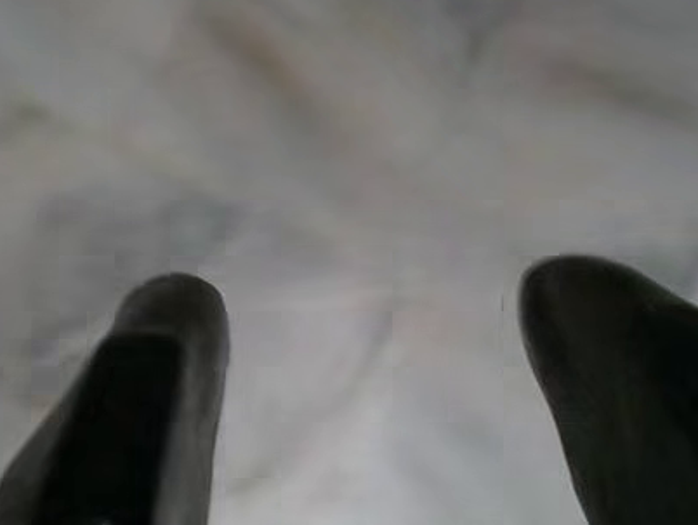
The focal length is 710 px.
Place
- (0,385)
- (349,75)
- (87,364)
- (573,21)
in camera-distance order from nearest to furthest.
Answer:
(87,364), (0,385), (349,75), (573,21)

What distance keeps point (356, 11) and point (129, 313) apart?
0.77 meters

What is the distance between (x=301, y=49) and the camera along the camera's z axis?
30.56 inches

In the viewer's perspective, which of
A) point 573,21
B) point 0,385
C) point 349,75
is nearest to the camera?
point 0,385

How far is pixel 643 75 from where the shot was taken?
86.5 centimetres

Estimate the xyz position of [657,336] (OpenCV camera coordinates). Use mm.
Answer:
(32, 8, 76)

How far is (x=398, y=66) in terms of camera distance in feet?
2.62

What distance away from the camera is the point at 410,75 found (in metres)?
0.80

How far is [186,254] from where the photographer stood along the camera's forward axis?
2.209 ft

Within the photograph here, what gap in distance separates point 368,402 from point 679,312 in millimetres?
614

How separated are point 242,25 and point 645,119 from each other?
48.2 cm

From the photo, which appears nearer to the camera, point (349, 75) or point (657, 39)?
point (349, 75)

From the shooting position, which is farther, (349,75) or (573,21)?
(573,21)

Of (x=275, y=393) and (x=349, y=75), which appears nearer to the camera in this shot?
(x=275, y=393)

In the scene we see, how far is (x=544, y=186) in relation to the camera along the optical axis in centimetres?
82.2

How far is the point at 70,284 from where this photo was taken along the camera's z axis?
0.64 metres

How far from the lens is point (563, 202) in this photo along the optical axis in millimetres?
825

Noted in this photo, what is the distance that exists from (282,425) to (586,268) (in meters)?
0.58

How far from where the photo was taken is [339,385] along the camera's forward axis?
2.217 ft

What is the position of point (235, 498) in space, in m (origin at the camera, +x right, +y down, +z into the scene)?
(-0.103, 0.213, 0.622)

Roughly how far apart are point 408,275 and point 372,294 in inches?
1.96

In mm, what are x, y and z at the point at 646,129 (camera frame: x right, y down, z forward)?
(347, -155, 858)

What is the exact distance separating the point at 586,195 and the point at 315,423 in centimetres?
41.7
